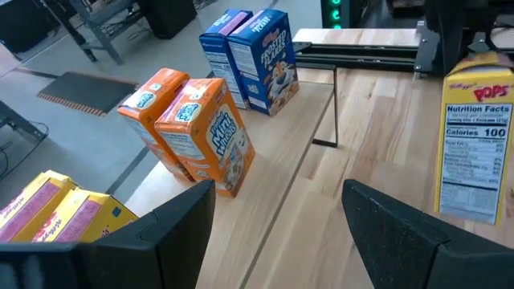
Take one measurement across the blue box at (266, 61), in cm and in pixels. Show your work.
True span ≈ 8.3 cm
Edges: (237, 67), (295, 57)
Apparent span = √((295 - 237)² + (67 - 57)²) = 59 px
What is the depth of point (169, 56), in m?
2.90
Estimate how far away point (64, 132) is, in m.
2.42
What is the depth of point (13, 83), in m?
3.56
